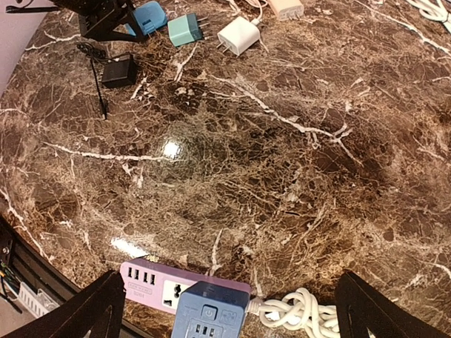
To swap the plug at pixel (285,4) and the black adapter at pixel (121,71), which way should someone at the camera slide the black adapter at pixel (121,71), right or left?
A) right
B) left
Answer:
A) right
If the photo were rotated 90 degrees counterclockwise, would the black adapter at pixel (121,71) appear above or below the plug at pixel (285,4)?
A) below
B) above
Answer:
A) below
